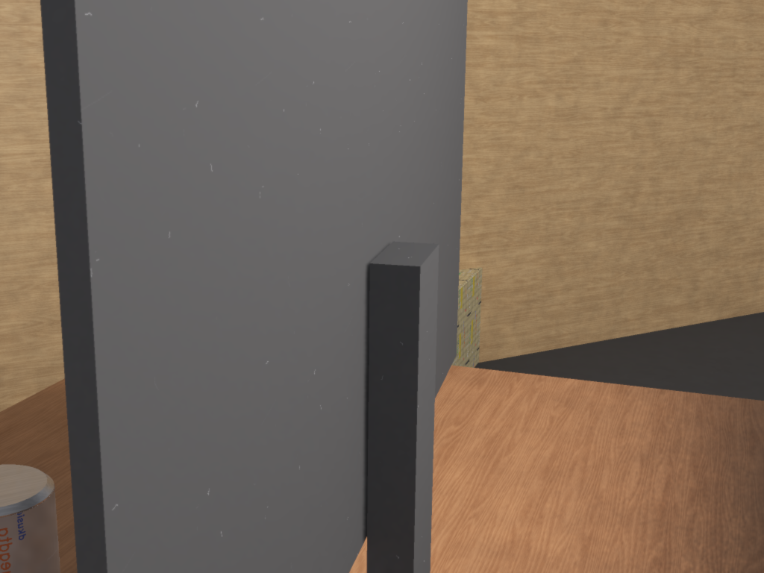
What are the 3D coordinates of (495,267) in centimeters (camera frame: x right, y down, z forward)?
(41.6, -7.0, 379.4)

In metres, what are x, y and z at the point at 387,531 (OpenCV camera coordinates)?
(0.003, 0.127, 0.537)

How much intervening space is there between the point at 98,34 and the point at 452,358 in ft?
2.044

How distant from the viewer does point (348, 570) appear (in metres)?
0.508

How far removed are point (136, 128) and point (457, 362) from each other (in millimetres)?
3297

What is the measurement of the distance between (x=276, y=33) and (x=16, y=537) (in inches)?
16.11

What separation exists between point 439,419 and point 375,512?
53.7 centimetres

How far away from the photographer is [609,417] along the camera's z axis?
1.081 metres

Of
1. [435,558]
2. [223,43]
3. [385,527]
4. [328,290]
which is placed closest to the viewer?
[223,43]

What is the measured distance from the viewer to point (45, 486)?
65.0cm

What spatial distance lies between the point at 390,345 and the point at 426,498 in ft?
0.340

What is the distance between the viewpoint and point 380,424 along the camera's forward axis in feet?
1.718

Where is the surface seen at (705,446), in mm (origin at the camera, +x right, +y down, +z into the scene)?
(314, 155, 1009)

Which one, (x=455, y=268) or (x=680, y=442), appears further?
(x=680, y=442)

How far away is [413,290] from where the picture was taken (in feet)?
1.651

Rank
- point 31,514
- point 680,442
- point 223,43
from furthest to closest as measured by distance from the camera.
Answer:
point 680,442, point 31,514, point 223,43

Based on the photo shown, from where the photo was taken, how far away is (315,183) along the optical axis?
1.335ft

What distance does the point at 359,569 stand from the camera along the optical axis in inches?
30.39

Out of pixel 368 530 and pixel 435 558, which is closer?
pixel 368 530

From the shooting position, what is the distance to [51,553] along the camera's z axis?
65.4 cm

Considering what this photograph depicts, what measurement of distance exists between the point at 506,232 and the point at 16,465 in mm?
3196

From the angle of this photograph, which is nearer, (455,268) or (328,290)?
(328,290)

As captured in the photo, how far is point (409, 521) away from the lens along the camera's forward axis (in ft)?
1.748
